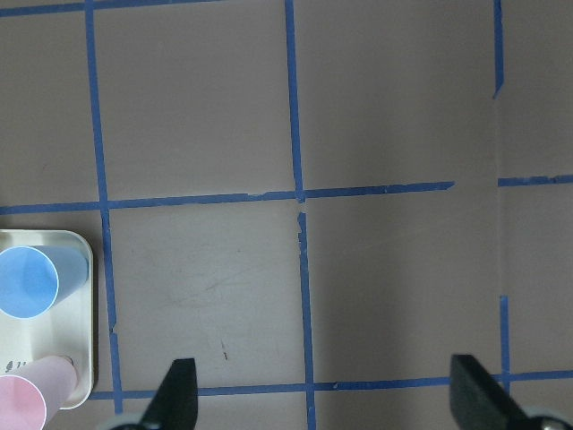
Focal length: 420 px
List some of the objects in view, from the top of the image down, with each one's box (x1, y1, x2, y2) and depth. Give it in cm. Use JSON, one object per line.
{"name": "white tray", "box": [0, 229, 94, 409], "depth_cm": 51.7}
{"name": "blue plastic cup", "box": [0, 245, 88, 319], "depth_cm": 49.0}
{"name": "pink plastic cup", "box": [0, 356, 78, 430], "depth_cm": 48.9}

